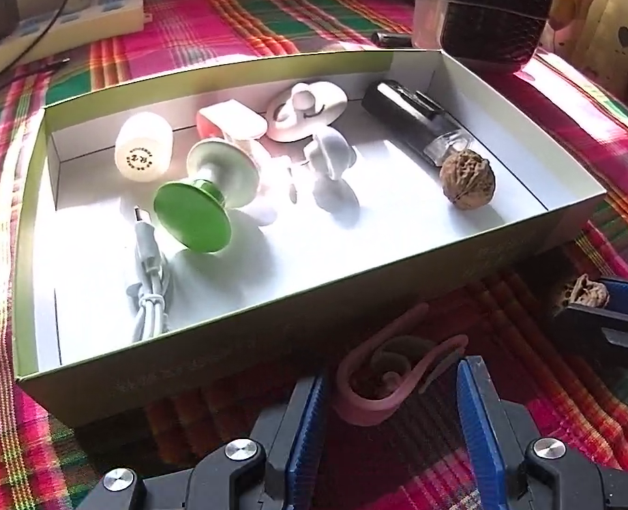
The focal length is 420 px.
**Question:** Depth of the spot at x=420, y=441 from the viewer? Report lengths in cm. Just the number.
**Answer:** 12.4

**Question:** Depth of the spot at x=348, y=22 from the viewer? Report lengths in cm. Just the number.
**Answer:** 36.8

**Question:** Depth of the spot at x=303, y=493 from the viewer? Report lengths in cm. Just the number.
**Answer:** 7.7

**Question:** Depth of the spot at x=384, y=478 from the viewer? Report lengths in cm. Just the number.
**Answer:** 11.5

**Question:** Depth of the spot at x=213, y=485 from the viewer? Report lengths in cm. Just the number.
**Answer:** 7.0

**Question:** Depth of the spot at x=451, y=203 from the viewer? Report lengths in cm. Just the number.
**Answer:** 19.7

